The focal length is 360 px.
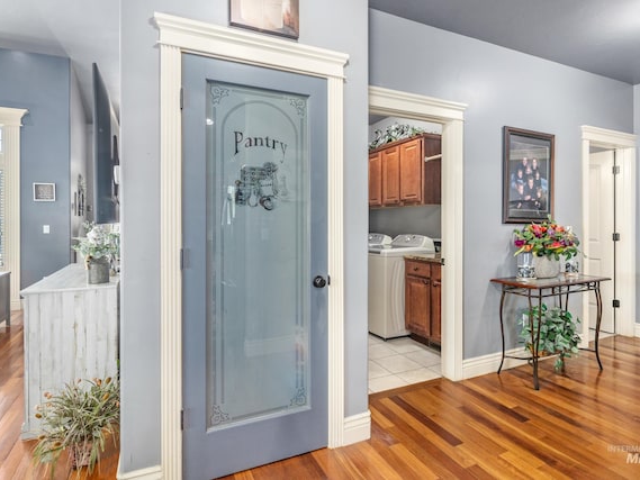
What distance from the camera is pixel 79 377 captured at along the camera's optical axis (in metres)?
2.08

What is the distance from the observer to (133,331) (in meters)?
1.64

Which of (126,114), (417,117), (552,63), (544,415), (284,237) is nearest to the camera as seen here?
(126,114)

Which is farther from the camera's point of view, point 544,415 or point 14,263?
point 14,263

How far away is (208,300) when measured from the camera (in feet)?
5.85

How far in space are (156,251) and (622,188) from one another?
15.8ft

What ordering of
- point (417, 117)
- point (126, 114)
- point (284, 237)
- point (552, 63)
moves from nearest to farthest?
point (126, 114)
point (284, 237)
point (417, 117)
point (552, 63)

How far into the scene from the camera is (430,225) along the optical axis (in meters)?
4.43

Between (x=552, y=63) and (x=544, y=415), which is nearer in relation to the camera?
(x=544, y=415)

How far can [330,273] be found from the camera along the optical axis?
6.66 ft

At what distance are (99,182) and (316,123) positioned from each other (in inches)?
50.4

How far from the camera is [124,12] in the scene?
5.24 feet

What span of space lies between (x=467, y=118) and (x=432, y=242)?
156 cm

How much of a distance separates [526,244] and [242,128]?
252 cm

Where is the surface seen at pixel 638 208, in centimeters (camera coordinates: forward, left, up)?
(403, -352, 35)

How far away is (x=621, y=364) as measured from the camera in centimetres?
327

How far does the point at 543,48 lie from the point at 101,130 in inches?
140

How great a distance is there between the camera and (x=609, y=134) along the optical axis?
3828mm

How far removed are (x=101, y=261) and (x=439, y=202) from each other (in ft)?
10.7

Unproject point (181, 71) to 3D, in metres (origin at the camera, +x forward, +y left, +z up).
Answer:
(1.68, 0.65, 0.79)

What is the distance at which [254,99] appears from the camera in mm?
1863

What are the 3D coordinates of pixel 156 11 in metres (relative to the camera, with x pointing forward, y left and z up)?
(1.64, 0.75, 1.04)

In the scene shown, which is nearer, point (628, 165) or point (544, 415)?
point (544, 415)
